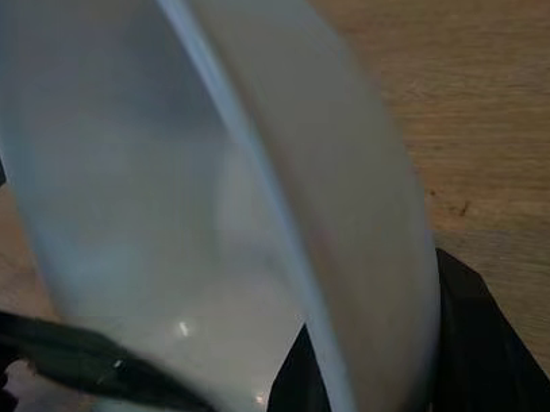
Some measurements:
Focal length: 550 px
Q: How much further from the camera does the spot at pixel x=437, y=158 appear to be than the spot at pixel x=27, y=137?
A: 7.9 cm.
Q: Which one is deeper in the image, the spot at pixel x=411, y=387 or the spot at pixel x=537, y=208?
A: The spot at pixel x=537, y=208.
Q: Depth reading at the spot at pixel x=326, y=369?
A: 5.6 cm.
Q: Is the spot at pixel x=408, y=305 at less than 3 cm from the camera? Answer yes or no.
A: No.
Q: Checking: how far is the spot at pixel x=472, y=53 from my camera right now?
A: 28.6 cm.
Q: what is distance between the spot at pixel x=408, y=305 and the spot at pixel x=472, y=53
A: 25.5 cm.
